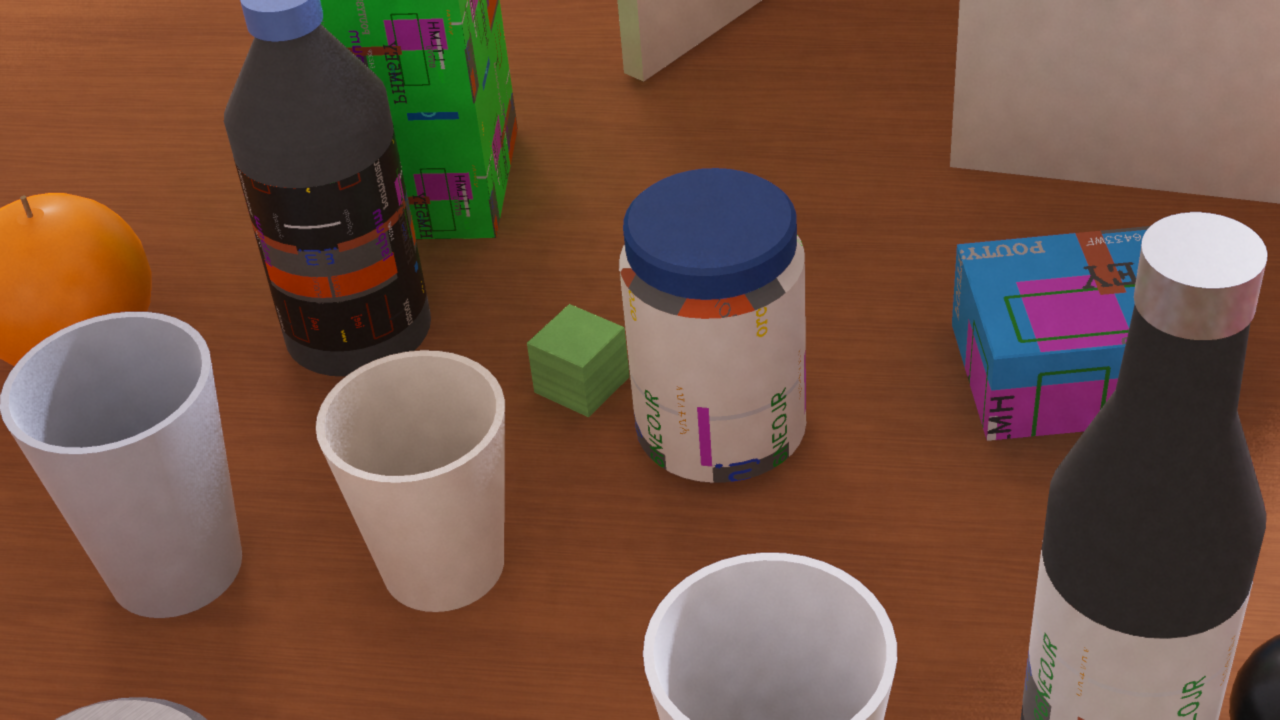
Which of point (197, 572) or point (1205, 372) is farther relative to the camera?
point (197, 572)

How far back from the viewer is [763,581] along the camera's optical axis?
1.803ft

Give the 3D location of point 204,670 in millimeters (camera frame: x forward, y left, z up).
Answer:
(653, 163, -116)

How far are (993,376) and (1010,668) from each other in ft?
0.396

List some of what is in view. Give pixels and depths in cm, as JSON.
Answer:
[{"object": "jar", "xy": [715, 324], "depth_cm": 64.2}, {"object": "cup", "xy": [145, 481], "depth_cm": 61.5}]

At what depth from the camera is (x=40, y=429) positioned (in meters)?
0.644

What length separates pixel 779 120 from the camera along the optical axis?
0.892m

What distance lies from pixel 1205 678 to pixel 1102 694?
30 millimetres

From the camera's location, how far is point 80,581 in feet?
2.267

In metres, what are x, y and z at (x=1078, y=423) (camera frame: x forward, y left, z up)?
(0.709, -0.178, -0.026)

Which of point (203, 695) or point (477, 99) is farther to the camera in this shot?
point (477, 99)

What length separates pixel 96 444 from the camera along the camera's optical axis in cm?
67.3

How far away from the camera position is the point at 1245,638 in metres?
0.630

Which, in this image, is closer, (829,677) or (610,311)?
(829,677)

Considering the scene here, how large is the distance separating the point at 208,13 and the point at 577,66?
232mm

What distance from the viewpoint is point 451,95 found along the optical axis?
0.782 meters

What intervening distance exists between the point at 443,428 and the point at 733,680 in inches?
6.50

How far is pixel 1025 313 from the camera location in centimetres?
69.9
